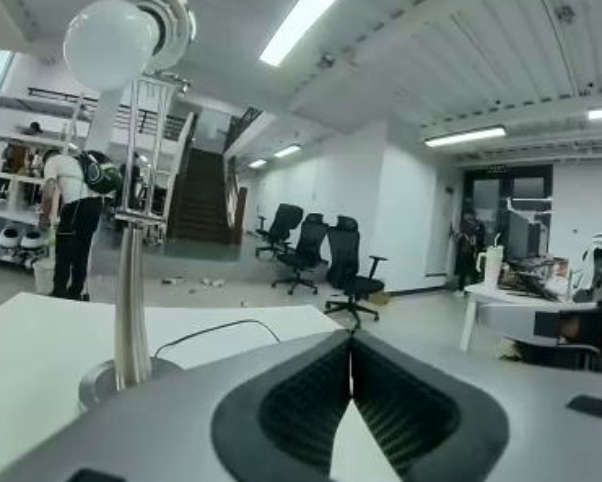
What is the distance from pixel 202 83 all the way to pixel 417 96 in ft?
9.474

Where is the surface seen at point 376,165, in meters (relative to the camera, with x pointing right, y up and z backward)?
(1.105, 1.122, -3.390)

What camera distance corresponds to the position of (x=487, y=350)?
6.215ft

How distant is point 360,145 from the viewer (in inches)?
146.86

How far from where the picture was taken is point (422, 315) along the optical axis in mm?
2947

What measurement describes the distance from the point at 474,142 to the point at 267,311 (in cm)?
426.0

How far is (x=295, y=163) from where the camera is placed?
18.193 feet

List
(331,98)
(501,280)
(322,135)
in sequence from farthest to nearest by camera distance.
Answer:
(322,135), (331,98), (501,280)

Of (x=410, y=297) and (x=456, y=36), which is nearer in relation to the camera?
(x=456, y=36)

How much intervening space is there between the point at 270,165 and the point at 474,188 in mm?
4880

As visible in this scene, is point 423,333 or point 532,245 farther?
point 423,333

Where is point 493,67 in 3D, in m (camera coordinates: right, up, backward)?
(1.886, 1.735, -1.620)

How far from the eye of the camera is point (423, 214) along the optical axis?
3833 mm

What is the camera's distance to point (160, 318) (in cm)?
53.9

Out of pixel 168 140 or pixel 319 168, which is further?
pixel 168 140

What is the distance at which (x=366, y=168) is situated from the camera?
11.715ft

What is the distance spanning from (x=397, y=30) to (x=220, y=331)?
2.321 meters

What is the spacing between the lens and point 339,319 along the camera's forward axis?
2.601 metres

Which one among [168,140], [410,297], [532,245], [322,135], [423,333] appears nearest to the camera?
[532,245]

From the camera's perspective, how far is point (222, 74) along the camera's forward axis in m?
2.913

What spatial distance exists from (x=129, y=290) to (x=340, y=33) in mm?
2615

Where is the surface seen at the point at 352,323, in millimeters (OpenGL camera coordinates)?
(523, -883, -2527)

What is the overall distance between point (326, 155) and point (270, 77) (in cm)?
198.9
